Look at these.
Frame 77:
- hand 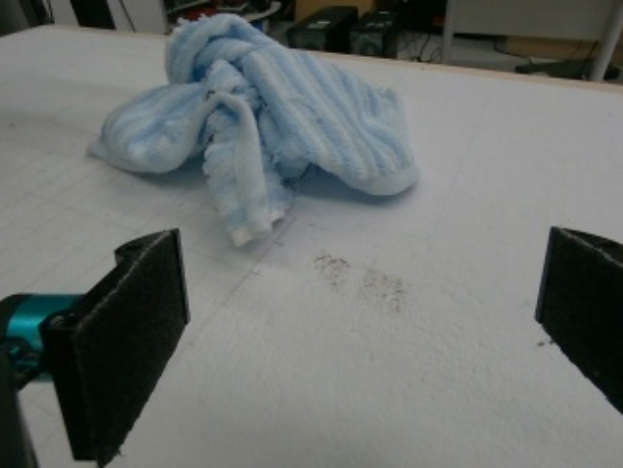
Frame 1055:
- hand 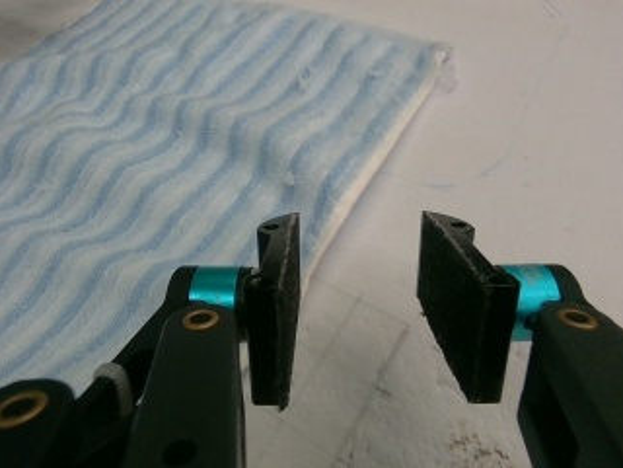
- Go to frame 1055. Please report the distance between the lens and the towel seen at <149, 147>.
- 21.0cm
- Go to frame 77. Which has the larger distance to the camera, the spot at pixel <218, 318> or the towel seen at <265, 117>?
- the towel seen at <265, 117>
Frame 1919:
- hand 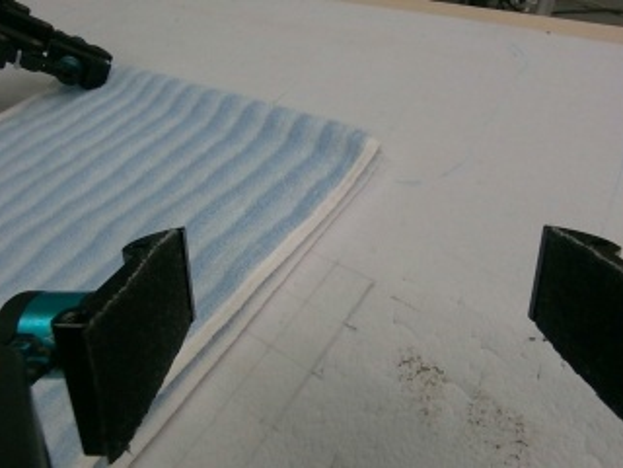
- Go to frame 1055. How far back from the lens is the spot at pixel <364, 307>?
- 15.0cm
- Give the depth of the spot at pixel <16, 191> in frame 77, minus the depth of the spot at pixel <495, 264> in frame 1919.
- 10.1cm
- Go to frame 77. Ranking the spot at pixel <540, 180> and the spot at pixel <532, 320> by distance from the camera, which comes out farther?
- the spot at pixel <540, 180>
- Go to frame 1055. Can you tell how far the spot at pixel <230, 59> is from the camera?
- 25.0cm
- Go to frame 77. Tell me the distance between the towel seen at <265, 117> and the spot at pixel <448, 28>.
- 180.4cm
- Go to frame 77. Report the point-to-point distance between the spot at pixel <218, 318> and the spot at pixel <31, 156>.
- 23.4cm
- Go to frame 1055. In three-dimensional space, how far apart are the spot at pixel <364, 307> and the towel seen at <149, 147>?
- 13.5cm
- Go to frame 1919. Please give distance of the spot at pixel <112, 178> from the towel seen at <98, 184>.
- 0.8cm
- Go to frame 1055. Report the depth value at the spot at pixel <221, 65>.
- 24.7cm
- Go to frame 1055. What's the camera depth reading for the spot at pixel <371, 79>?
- 22.6cm
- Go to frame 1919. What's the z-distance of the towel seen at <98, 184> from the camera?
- 25.1cm
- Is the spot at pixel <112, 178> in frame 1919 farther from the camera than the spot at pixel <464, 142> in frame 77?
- no
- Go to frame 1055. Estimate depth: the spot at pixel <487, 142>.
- 19.0cm
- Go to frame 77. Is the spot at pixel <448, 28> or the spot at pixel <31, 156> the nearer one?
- the spot at pixel <31, 156>
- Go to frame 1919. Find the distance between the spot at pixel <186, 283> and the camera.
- 10.3cm
